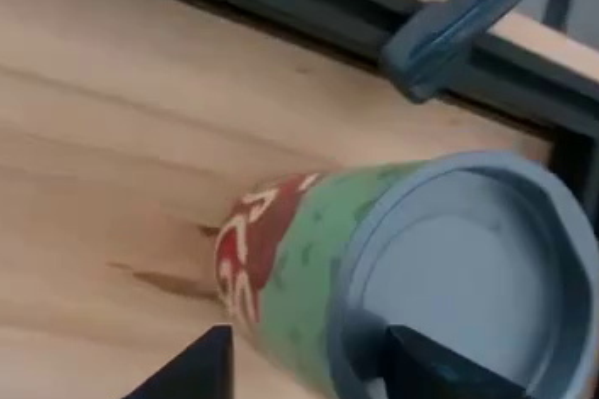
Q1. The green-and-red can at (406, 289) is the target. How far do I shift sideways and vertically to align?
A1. Lining the jaws up with the green-and-red can at (406, 289) requires a translation of 18 millimeters right and 10 millimeters up.

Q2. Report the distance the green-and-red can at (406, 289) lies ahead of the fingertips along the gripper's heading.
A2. Counting only the direction the gripper points, the green-and-red can at (406, 289) is ahead of the jaw tips by 5 millimeters.

